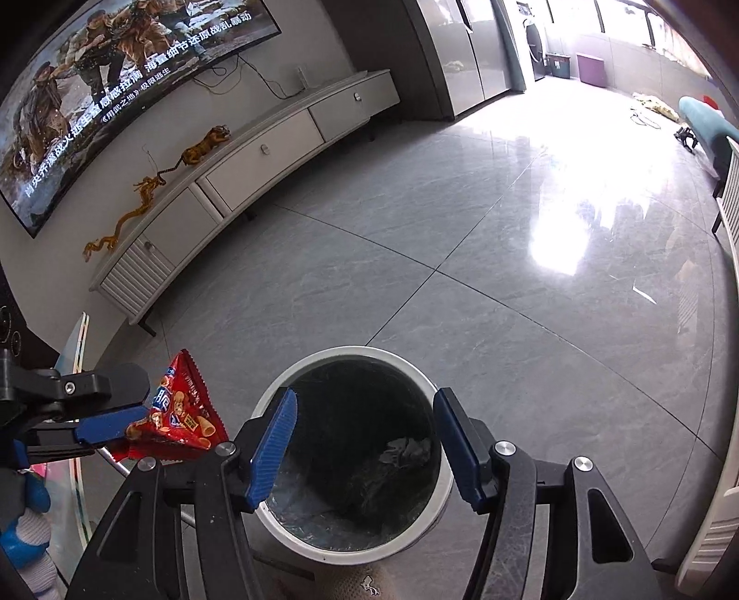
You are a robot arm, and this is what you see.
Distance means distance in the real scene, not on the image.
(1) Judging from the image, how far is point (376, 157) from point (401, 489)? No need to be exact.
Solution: roughly 1332 mm
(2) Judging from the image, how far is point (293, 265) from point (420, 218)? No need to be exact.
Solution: roughly 442 mm
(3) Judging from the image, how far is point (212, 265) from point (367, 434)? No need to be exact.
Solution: roughly 1101 mm
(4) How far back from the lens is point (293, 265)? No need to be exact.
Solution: 918 mm or so.
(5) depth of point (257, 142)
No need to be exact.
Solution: It's about 980 mm away.
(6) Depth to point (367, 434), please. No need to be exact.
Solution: About 452 mm.
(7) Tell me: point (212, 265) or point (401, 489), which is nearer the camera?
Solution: Point (401, 489) is nearer.
